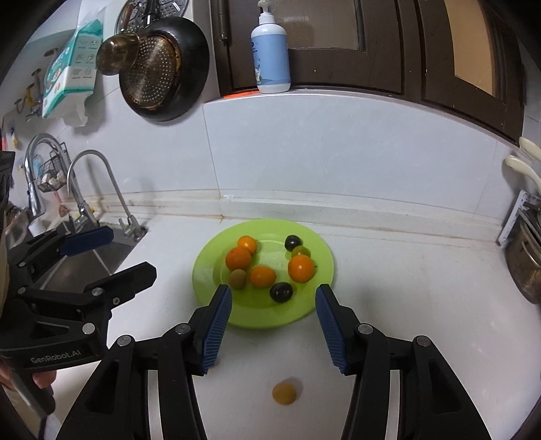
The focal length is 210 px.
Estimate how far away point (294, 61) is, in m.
0.289
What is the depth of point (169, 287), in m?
0.312
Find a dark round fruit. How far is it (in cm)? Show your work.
Location: (280, 292)
Edge pixels: (269, 292), (292, 292)
Apparent size = 292 - 269 = 23 px
True size ≈ 3.1 cm
Depth = focal length × true size / apparent size = 210 × 3.1 / 23 = 28.3 cm
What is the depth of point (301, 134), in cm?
32.1
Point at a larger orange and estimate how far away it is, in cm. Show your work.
Location: (237, 259)
Edge pixels: (225, 259), (251, 257)
Apparent size = √((251 - 225)² + (259 - 257)²) = 26 px
True size ≈ 4.1 cm
Depth = focal length × true size / apparent size = 210 × 4.1 / 26 = 33.1 cm
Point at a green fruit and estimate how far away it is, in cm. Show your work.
Location: (237, 277)
Edge pixels: (234, 289), (239, 268)
Apparent size = √((239 - 234)² + (289 - 268)²) = 22 px
True size ≈ 3.1 cm
Depth = focal length × true size / apparent size = 210 × 3.1 / 22 = 29.6 cm
